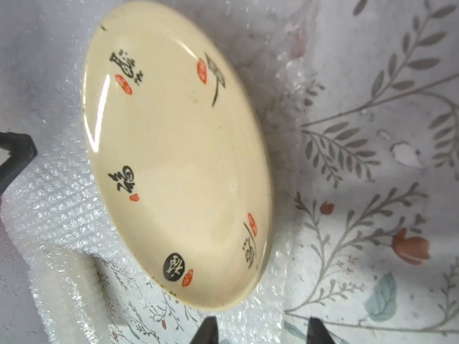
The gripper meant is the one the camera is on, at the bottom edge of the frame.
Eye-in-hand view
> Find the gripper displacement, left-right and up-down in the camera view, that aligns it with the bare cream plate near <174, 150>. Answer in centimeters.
left: 4.9 centimeters and up: 4.1 centimeters
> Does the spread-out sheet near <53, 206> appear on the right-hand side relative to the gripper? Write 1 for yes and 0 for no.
0
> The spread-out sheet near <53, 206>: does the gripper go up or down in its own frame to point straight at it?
down
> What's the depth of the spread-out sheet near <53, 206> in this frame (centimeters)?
26.0 centimeters
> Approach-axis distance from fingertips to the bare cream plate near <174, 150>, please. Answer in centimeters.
7.2 centimeters
